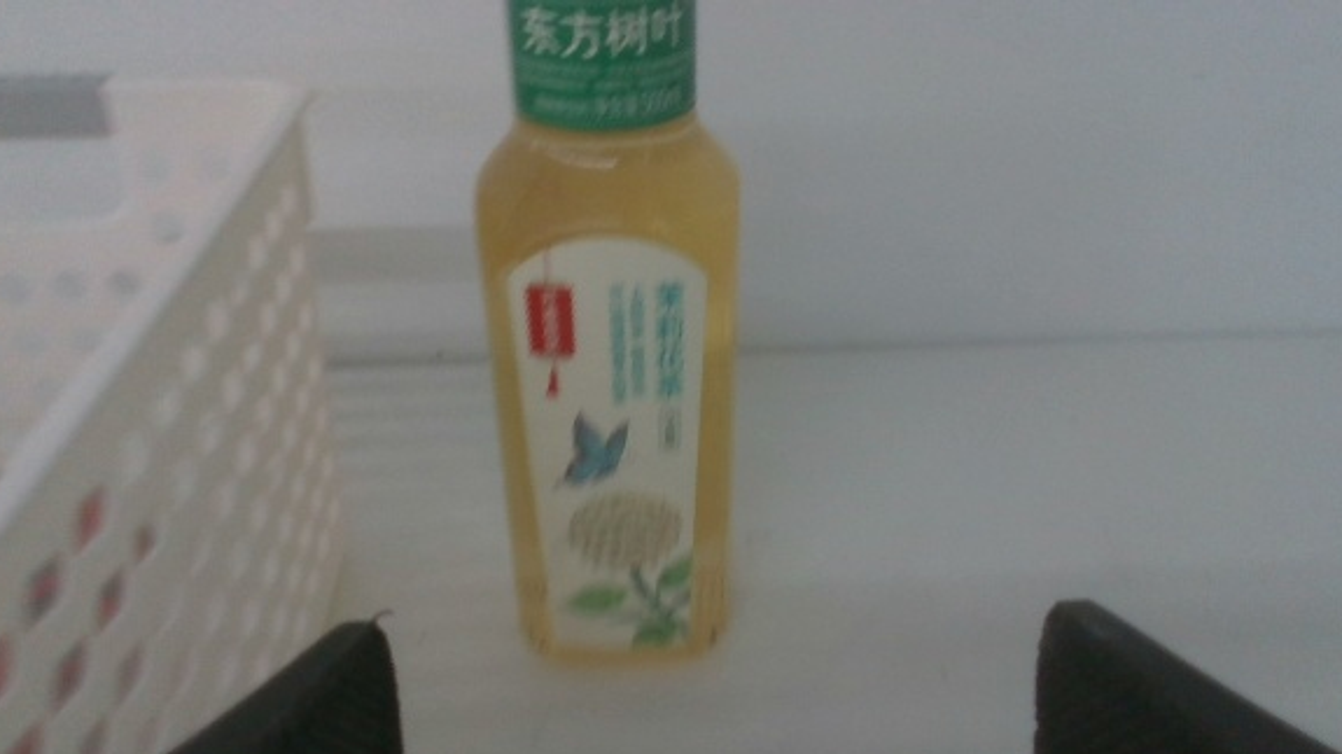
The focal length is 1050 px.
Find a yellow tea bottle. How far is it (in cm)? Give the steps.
Pixel: (610, 211)
Endpoints: (491, 330), (734, 330)
Apparent size = 734 - 491 = 243 px
Actual size ≈ 5.4 cm
Depth = focal length · actual size / apparent size = 1050 · 5.4 / 243 = 23.3 cm
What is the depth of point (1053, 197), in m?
0.411
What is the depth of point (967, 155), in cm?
39.9
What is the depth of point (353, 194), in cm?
40.1
